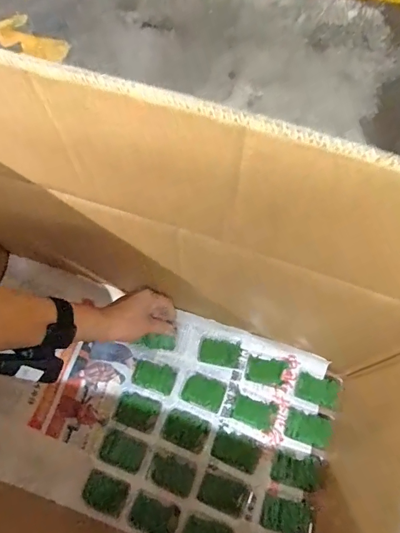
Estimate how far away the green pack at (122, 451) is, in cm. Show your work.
Opposite edges: (103, 442), (143, 459)
Real span ≈ 6.3 cm
Span in the image = √((143 - 103)² + (459 - 442)²) = 43 px
Focal length ≈ 390 px
Depth = focal length · real span / span in the image = 390 · 6.3 / 43 = 57.1 cm
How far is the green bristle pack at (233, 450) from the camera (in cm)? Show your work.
Opposite edges: (214, 441), (258, 460)
Real span ≈ 6.9 cm
Span in the image = √((258 - 214)² + (460 - 441)²) = 48 px
Depth = focal length · real span / span in the image = 390 · 6.9 / 48 = 56.1 cm
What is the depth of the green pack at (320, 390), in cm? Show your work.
Opposite edges: (296, 381), (338, 396)
Real span ≈ 6.5 cm
Span in the image = √((338 - 296)² + (396 - 381)²) = 45 px
Depth = focal length · real span / span in the image = 390 · 6.5 / 45 = 56.3 cm
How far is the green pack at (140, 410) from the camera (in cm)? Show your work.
Opposite edges: (117, 404), (157, 419)
Real span ≈ 6.2 cm
Span in the image = √((157 - 117)² + (419 - 404)²) = 43 px
Depth = focal length · real span / span in the image = 390 · 6.2 / 43 = 56.2 cm
